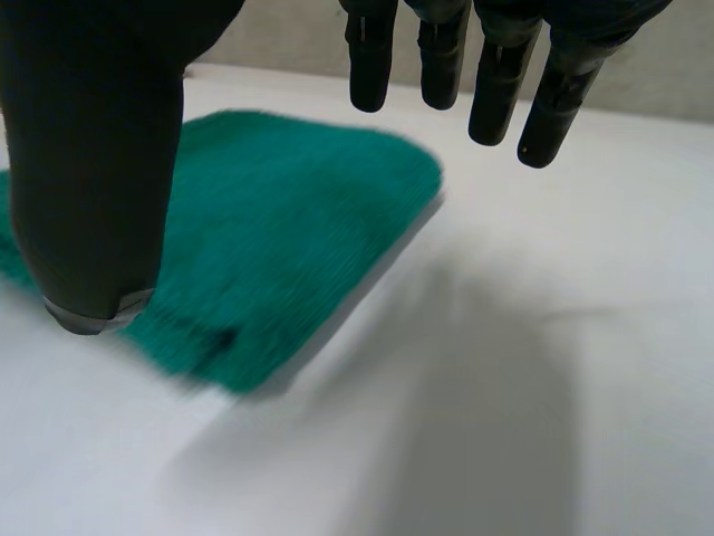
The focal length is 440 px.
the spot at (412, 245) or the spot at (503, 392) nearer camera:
the spot at (503, 392)
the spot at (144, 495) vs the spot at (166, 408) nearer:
the spot at (144, 495)
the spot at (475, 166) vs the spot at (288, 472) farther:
the spot at (475, 166)
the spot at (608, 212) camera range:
30.5 cm
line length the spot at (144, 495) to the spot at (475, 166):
33.4 cm
